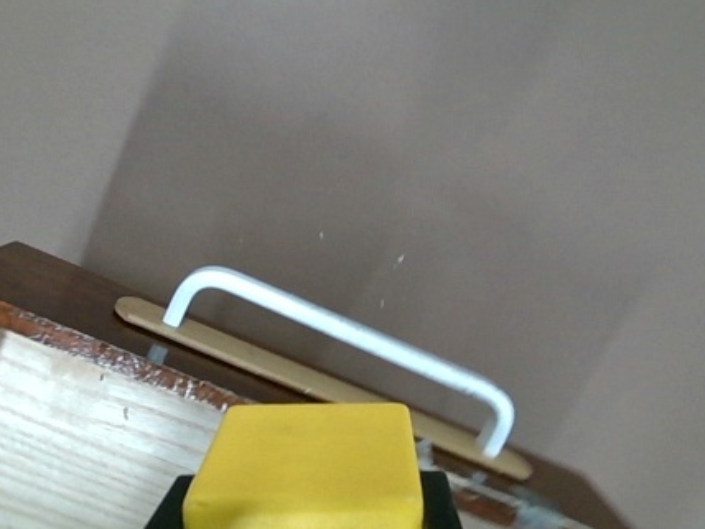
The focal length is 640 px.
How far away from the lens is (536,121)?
408mm

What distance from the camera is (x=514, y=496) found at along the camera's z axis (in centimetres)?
27.3

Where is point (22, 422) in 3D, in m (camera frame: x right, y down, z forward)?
(-0.158, 0.076, 0.303)

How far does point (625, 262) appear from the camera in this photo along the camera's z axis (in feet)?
1.44

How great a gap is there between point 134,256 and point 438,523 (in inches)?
12.80

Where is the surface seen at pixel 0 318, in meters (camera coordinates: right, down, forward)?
(-0.126, 0.020, 0.227)

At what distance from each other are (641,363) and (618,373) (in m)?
0.02

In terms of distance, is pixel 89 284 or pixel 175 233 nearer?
pixel 89 284

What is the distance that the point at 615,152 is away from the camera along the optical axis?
41.7 cm

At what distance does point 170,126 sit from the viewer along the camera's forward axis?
0.39 m

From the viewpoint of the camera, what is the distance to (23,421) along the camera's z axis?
30.3 centimetres

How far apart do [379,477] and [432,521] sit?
0.01m

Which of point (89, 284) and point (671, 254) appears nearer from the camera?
point (89, 284)

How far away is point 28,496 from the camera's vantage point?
31.0 cm

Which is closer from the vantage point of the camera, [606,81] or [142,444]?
[142,444]

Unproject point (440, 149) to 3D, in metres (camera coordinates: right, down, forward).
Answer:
(0.056, -0.073, 0.407)

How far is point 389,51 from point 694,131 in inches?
8.22

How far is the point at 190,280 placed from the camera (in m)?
0.27

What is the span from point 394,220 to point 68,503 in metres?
0.25

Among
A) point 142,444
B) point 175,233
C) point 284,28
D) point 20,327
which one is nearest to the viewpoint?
point 20,327

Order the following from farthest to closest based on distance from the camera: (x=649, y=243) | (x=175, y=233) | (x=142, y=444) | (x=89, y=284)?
(x=649, y=243)
(x=175, y=233)
(x=142, y=444)
(x=89, y=284)

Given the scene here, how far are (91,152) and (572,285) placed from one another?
0.33m

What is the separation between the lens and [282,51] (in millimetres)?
384
